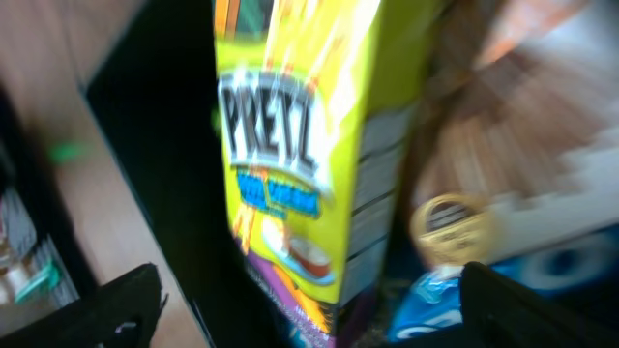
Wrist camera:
From the lens, point 517,43 is about 8.6cm away.
The camera is separated from point 140,136 by 16.0cm.
Between point 253,311 and point 324,97, the lens is nearest to point 324,97.
